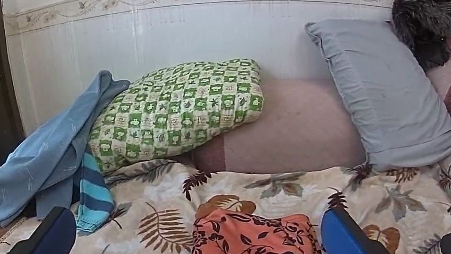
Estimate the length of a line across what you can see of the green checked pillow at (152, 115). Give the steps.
True span ≈ 49.5 cm
Endpoints: (90, 132), (260, 88)
Span in the image = √((260 - 90)² + (132 - 88)²) = 176 px
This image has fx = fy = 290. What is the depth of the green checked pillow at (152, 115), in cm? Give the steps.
Depth = focal length · true span / span in the image = 290 · 49.5 / 176 = 81.6 cm
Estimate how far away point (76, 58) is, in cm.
116.6
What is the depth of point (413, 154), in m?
0.647
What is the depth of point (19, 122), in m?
1.190
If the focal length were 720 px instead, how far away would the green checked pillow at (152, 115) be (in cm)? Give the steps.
Depth = focal length · true span / span in the image = 720 · 49.5 / 176 = 202.5 cm
